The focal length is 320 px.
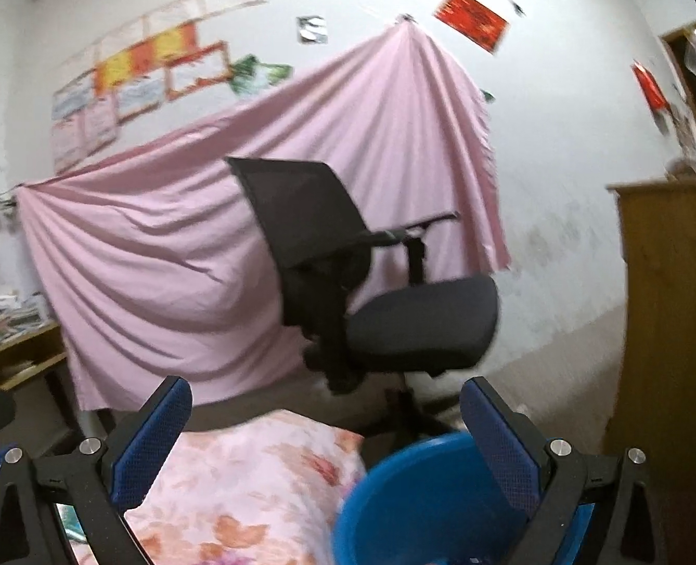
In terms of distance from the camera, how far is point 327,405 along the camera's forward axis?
46.22 inches

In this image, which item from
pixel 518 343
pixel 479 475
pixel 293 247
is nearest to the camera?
pixel 479 475

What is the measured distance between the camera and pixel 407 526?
13.12 inches

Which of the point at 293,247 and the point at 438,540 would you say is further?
the point at 293,247

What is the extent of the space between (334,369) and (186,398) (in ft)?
1.666

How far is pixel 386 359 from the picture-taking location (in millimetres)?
563

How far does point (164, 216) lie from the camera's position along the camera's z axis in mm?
963

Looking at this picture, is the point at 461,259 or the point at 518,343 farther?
the point at 518,343

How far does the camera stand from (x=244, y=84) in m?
0.994

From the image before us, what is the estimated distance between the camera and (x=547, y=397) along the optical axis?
0.962m

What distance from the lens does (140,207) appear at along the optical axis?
0.950 metres

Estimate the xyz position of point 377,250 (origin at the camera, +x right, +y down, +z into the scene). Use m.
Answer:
(0.101, -0.108, 1.087)

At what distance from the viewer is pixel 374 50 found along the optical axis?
1.007 meters

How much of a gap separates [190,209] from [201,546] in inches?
39.98

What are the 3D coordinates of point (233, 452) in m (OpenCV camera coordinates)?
(-0.130, 0.198, 0.316)

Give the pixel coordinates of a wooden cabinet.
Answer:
(679, 313)

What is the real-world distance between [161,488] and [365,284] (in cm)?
89.2

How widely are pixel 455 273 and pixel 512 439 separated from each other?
1125 mm
